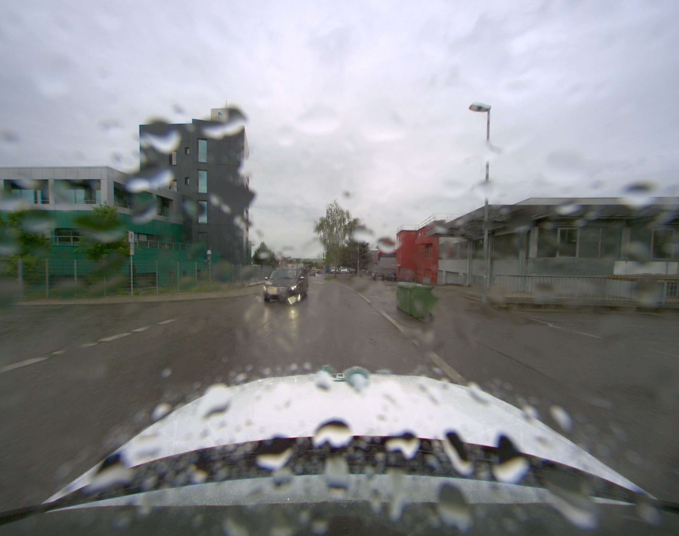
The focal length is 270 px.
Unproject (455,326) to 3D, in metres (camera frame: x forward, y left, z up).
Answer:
(7.36, -3.13, -1.56)

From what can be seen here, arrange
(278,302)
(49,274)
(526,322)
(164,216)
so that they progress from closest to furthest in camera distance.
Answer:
(526,322)
(278,302)
(49,274)
(164,216)

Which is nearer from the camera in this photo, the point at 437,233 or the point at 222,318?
the point at 222,318

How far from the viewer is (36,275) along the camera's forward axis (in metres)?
16.2

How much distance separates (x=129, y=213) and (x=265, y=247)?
37938 mm

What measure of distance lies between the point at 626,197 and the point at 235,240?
125ft

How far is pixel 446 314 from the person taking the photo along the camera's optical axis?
30.4 ft

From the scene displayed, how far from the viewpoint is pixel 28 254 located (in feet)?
58.0

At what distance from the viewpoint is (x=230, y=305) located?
13.1 meters

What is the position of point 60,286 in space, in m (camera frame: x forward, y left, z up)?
(15.49, 15.91, -1.07)

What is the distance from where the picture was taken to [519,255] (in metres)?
19.0

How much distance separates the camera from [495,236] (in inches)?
883

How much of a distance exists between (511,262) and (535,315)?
12.1 m

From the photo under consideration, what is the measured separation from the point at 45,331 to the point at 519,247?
23.8m

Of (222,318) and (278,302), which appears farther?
(278,302)

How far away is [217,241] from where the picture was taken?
120 feet

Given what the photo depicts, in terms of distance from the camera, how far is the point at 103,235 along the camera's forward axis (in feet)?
55.2

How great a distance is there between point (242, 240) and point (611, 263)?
36807 millimetres

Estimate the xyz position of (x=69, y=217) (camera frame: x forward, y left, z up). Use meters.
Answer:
(26.73, 26.46, 4.85)

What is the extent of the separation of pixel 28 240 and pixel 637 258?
38.6 metres

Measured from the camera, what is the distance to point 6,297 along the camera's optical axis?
14460 mm

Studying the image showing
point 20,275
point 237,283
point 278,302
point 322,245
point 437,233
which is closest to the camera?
point 278,302

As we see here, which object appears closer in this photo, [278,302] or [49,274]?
[278,302]
